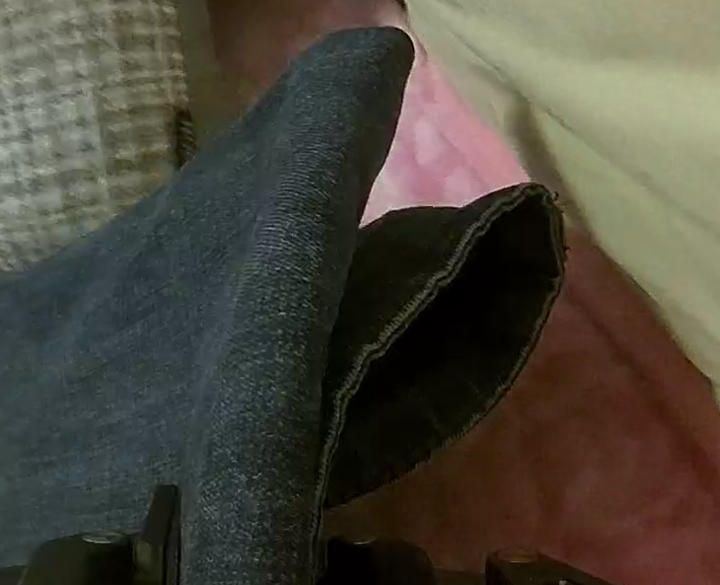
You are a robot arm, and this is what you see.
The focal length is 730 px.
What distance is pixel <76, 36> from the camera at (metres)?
0.252 meters
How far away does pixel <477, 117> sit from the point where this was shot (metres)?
0.243 meters
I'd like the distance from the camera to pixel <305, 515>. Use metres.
0.085 meters
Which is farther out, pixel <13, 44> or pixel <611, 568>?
Pixel <13, 44>
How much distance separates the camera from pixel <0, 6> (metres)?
0.245 meters
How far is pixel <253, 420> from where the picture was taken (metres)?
0.089 meters
